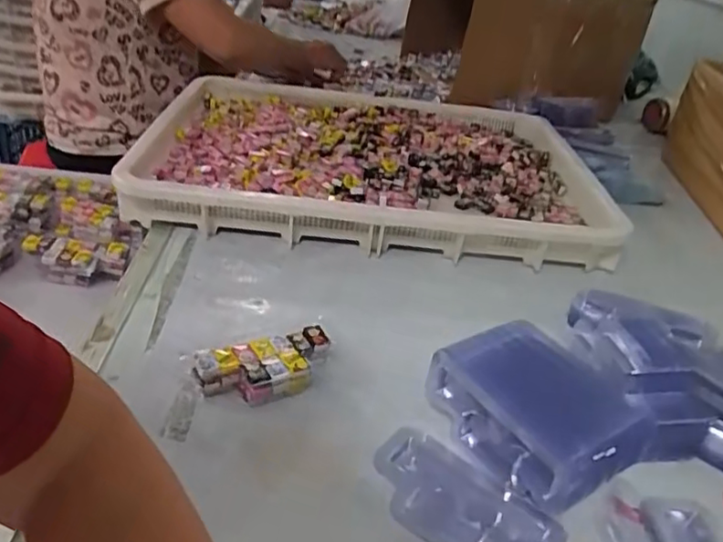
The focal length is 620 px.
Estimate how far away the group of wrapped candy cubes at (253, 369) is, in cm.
52.3
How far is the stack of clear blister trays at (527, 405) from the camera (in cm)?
48.2
